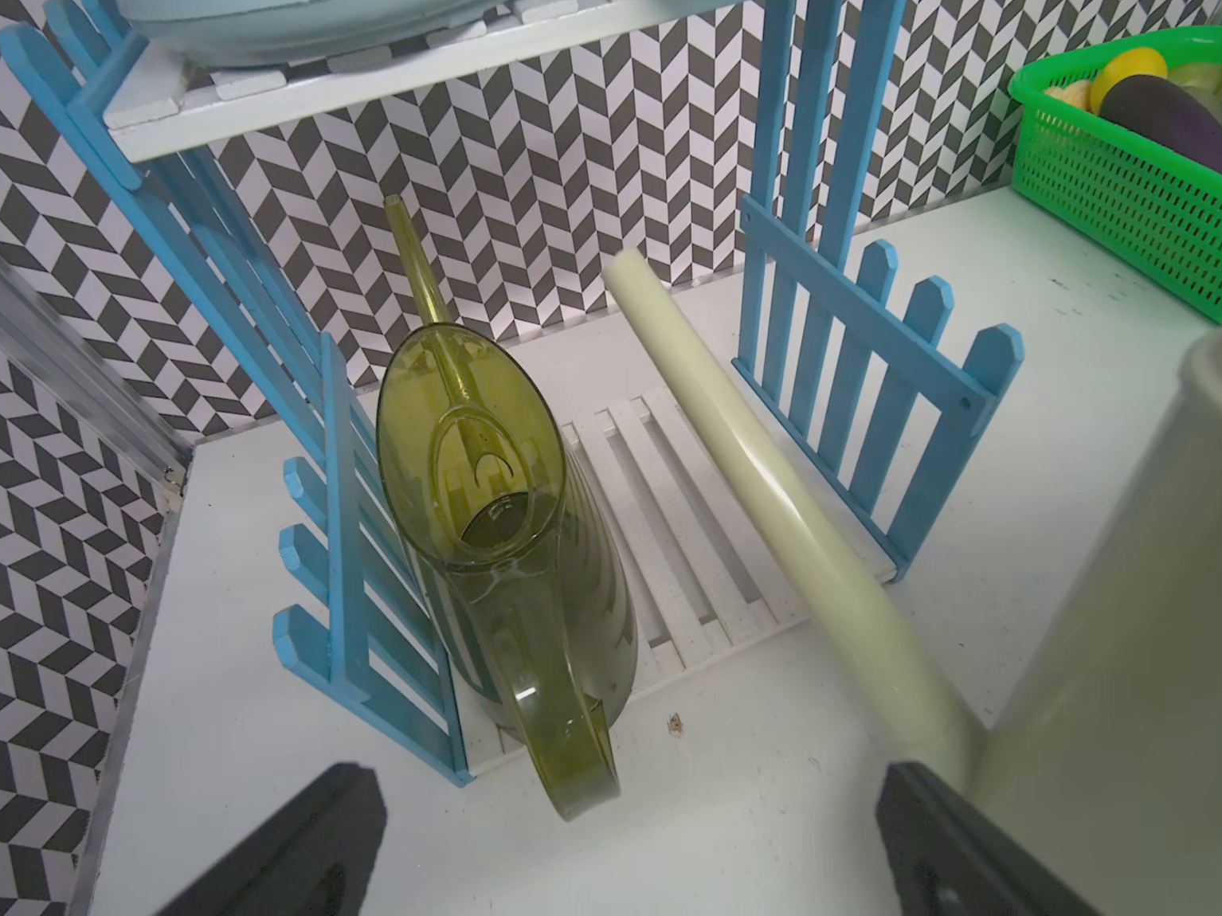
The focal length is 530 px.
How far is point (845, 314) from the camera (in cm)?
30.2
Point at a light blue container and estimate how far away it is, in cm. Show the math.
Pixel: (232, 11)
Edges: (122, 13), (483, 13)
Size in the image = 483 − 122 = 361 px
True size ≈ 8.7 cm
Depth = focal length × true size ÷ size in the image = 530 × 8.7 ÷ 361 = 12.8 cm
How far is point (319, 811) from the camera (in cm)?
7.4
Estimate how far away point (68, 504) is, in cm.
41.3
